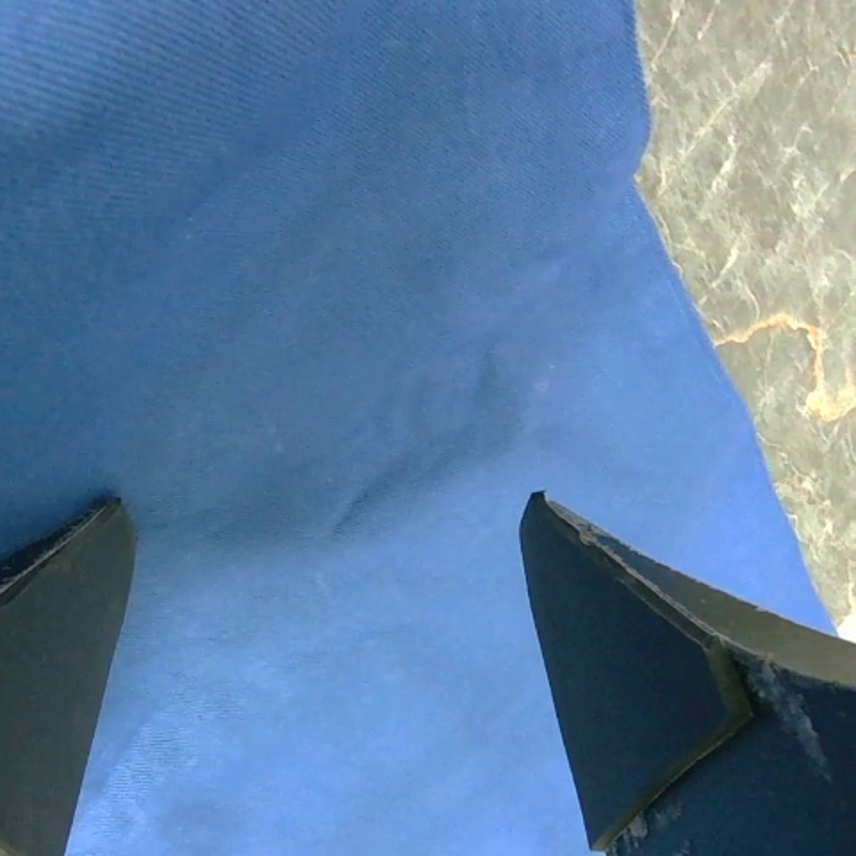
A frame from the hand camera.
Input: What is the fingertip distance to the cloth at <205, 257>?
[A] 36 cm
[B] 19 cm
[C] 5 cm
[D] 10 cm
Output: C
